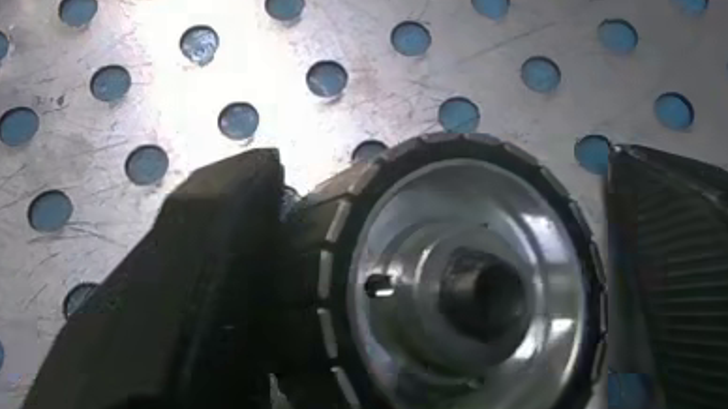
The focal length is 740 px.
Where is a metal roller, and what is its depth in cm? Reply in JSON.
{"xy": [468, 302], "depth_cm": 7.9}
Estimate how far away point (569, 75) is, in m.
0.11
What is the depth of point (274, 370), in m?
0.09
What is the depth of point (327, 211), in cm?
8.7
